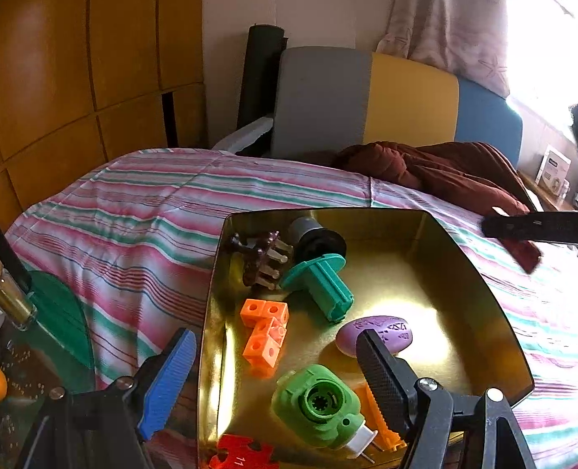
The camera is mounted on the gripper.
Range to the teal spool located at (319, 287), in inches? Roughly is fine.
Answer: 9 in.
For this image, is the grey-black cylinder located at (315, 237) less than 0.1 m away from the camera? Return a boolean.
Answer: False
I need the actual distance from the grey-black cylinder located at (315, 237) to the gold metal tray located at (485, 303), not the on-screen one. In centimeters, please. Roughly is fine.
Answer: 20 cm.
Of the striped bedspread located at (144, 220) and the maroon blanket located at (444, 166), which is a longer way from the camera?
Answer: The maroon blanket.
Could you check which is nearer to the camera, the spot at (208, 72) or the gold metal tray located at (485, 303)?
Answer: The gold metal tray located at (485, 303).
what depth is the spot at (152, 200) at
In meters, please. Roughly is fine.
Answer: 0.42 m.
